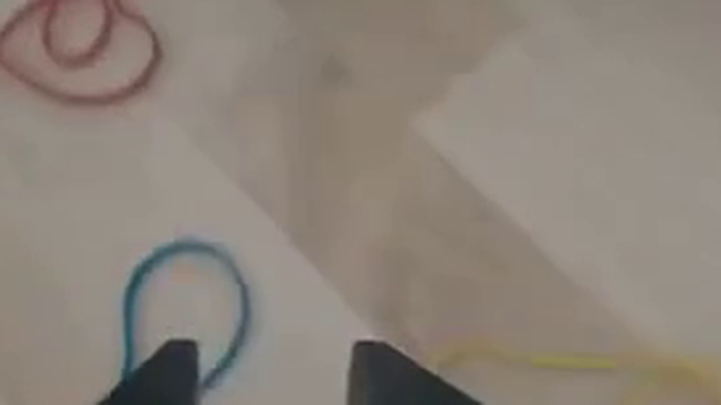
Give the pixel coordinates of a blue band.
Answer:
[188,301]

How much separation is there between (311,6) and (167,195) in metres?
0.072

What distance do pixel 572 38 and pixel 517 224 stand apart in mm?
57

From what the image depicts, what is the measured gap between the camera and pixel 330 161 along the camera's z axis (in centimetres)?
24.5

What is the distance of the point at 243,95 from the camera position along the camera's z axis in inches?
9.97

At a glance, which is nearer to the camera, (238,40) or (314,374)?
(314,374)

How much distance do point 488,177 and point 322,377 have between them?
0.070 meters

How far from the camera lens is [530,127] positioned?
246 mm

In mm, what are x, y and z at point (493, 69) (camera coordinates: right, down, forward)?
(36, -37, 253)

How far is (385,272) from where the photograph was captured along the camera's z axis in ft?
0.768

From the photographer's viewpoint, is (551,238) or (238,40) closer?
(551,238)

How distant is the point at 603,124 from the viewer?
9.68 inches

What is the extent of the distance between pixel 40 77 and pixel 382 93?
0.349ft

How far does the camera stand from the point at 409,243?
0.776ft

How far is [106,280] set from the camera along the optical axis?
0.236 meters

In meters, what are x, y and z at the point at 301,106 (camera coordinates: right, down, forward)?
(-0.018, -0.028, 0.251)

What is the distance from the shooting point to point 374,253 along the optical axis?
23.6 centimetres
